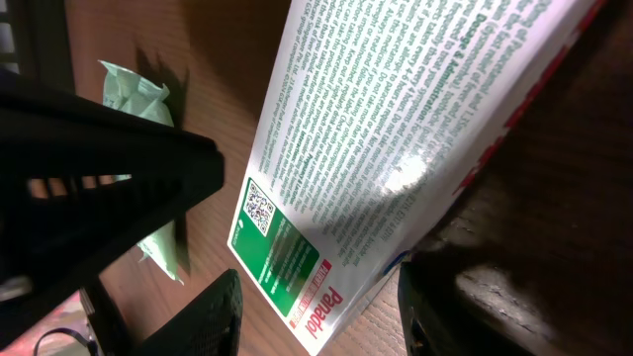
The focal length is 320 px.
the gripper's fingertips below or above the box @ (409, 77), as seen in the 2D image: Below
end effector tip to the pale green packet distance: 156 mm
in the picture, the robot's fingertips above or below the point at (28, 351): Above
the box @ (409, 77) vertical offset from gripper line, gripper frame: 62 mm up
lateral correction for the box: Right
